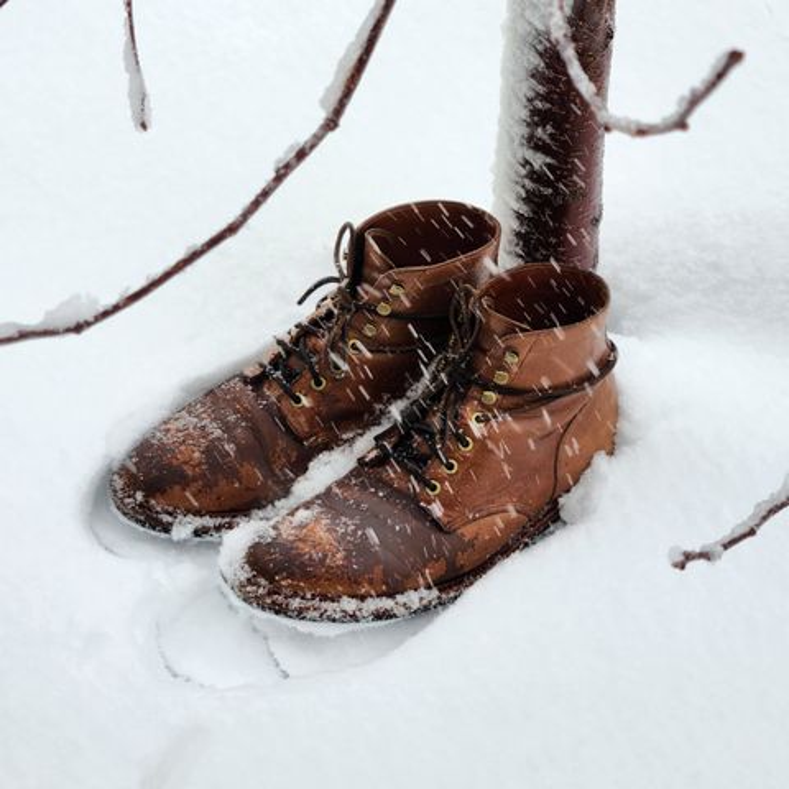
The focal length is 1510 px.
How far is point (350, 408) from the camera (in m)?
1.065
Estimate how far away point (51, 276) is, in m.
1.285
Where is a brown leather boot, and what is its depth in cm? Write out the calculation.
Position in the image: (452, 461)
Opposite edges: (288, 615), (607, 309)
Size in pixels = sqrt((607 - 288)^2 + (615 - 309)^2) = 442 px
Physical size: about 28.9 cm
Distance from the camera = focal length * physical size / size in pixels = 1510 * 28.9 / 442 = 98.7 cm
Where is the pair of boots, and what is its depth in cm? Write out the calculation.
Position in the image: (436, 442)
Opposite edges: (155, 531), (604, 290)
Size in pixels = sqrt((604 - 155)^2 + (531 - 290)^2) = 510 px
Physical size: about 34.2 cm
Distance from the camera = focal length * physical size / size in pixels = 1510 * 34.2 / 510 = 101.3 cm
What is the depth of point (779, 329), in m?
1.170
